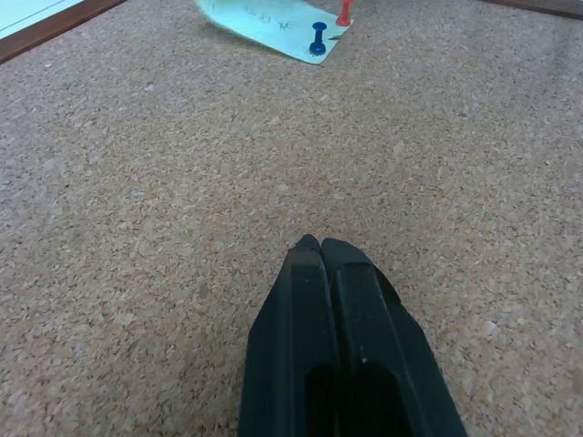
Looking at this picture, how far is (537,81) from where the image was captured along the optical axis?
0.157 m

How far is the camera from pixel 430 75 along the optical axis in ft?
0.527

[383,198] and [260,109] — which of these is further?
[260,109]

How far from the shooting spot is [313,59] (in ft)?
0.553

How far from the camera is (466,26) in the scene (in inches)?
7.33

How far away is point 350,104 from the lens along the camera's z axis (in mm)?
149

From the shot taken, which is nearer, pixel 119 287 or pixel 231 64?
pixel 119 287

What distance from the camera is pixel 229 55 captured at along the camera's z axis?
173 mm

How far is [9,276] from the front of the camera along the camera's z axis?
10.4cm

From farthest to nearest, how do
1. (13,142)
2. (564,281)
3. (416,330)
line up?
(13,142) → (564,281) → (416,330)

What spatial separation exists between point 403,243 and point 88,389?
9.3cm

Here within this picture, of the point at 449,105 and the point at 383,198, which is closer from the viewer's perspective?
the point at 383,198

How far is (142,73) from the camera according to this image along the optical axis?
165 mm

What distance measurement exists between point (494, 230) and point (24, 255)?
0.477 ft

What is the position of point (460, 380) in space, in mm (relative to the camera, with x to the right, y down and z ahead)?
(41, 39, 86)

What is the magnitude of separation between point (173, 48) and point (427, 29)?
0.432 ft

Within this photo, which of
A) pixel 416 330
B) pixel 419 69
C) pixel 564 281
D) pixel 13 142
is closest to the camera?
pixel 416 330

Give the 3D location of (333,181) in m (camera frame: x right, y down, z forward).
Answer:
(0.015, -0.014, 0.124)

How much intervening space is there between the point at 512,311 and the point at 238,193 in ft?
0.291

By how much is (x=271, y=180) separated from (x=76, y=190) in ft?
0.224

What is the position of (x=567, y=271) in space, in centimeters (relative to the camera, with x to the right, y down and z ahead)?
(8.0, 1.5, 10.2)

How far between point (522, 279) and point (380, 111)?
82 mm

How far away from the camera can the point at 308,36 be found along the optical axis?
181 mm
